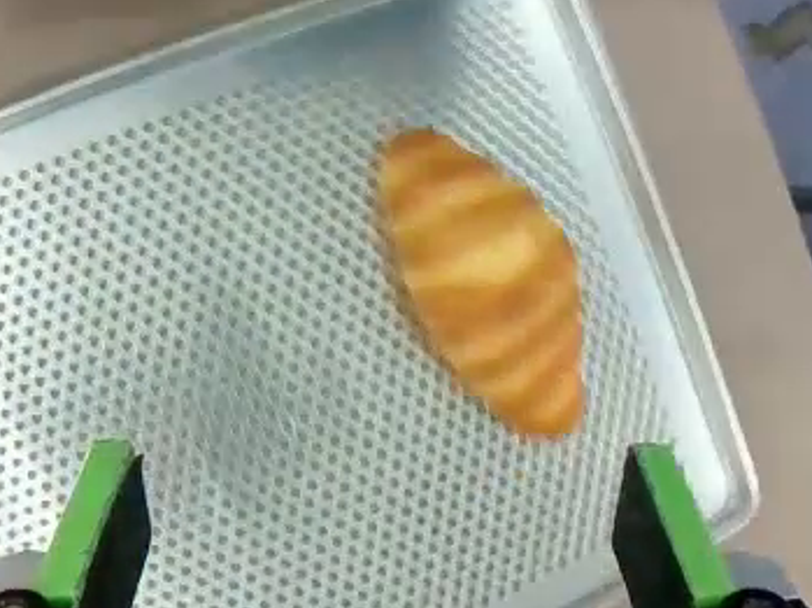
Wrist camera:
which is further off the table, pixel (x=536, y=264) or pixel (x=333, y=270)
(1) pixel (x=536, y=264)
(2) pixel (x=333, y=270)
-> 1
